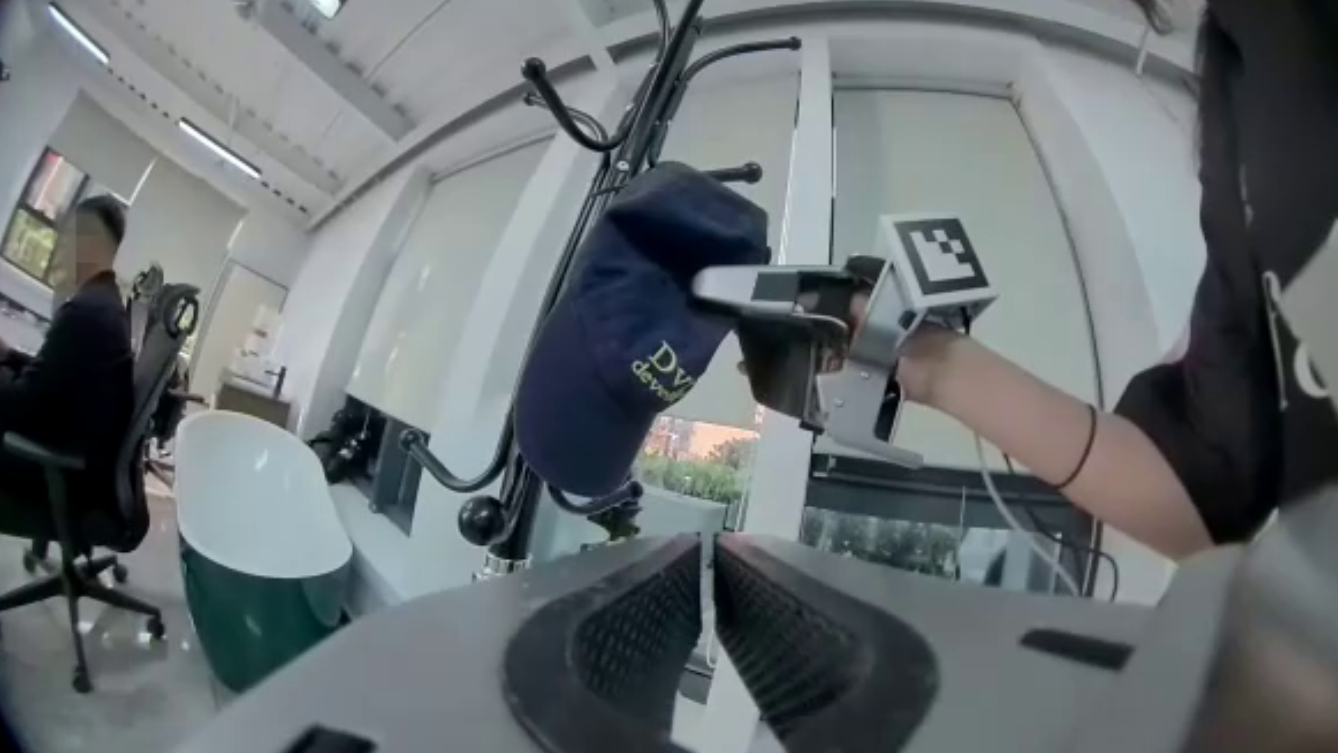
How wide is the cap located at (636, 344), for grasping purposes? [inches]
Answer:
Maybe 4.4 inches.
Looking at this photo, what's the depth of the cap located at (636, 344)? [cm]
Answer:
It's roughly 22.0 centimeters from the lens.
